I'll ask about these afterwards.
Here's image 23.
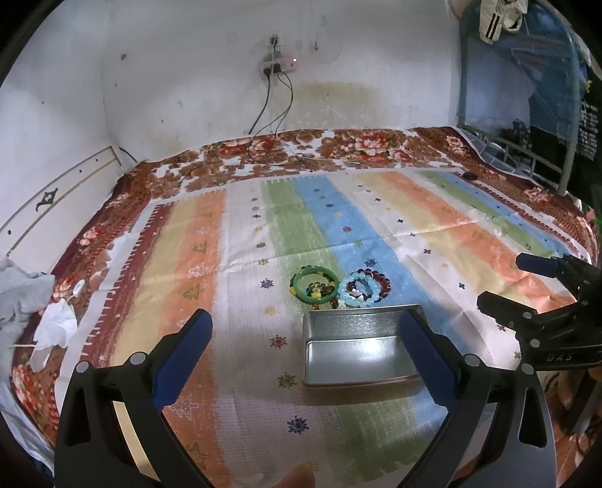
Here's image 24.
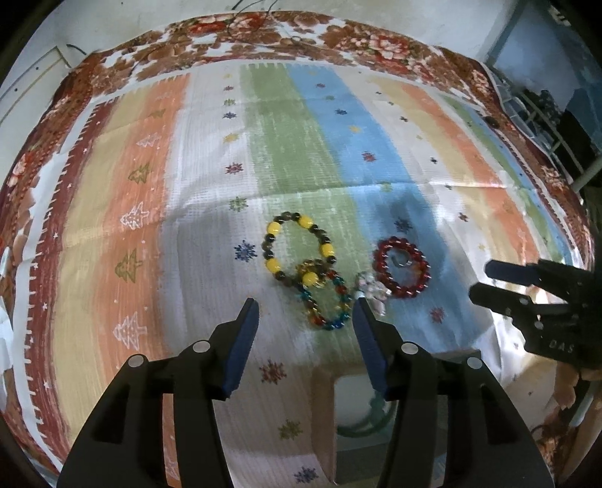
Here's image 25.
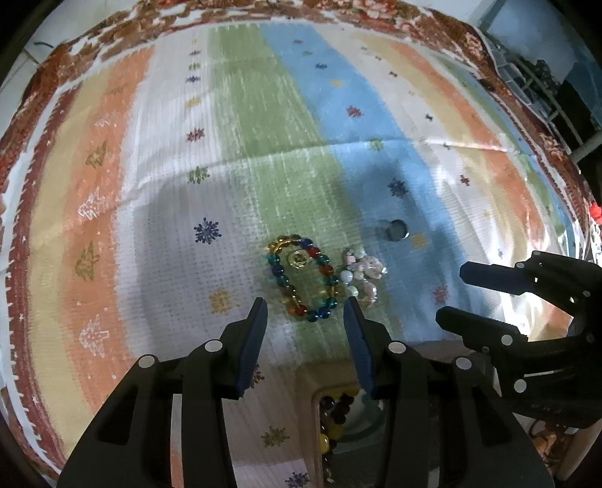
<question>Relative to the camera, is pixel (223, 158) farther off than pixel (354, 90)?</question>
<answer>No.</answer>
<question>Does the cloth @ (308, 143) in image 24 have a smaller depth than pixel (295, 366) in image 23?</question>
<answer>No.</answer>
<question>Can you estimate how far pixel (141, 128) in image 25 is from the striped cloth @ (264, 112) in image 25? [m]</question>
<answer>Approximately 0.150 m.</answer>
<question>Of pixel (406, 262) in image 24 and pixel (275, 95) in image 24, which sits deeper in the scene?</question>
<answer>Pixel (275, 95) in image 24.</answer>
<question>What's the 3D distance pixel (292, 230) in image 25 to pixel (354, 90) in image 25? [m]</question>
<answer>Approximately 0.234 m.</answer>
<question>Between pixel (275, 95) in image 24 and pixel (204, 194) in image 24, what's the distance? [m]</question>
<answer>Approximately 0.251 m.</answer>
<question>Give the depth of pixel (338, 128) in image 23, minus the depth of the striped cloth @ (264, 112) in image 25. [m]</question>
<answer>0.902 m.</answer>
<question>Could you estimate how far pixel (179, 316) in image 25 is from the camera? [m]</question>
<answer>Approximately 0.152 m.</answer>
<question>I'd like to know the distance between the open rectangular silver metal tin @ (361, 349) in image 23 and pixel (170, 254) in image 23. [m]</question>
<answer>Approximately 0.436 m.</answer>
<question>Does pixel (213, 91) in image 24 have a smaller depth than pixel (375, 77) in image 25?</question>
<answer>No.</answer>
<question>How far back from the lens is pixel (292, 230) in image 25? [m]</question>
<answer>Approximately 0.194 m.</answer>
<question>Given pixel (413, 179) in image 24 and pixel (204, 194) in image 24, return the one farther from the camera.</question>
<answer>Pixel (413, 179) in image 24.</answer>
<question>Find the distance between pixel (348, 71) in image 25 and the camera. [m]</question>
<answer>Approximately 0.284 m.</answer>
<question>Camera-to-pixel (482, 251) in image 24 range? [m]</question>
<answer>Approximately 0.281 m.</answer>
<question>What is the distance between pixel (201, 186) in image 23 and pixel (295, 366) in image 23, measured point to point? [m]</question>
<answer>Approximately 0.725 m.</answer>
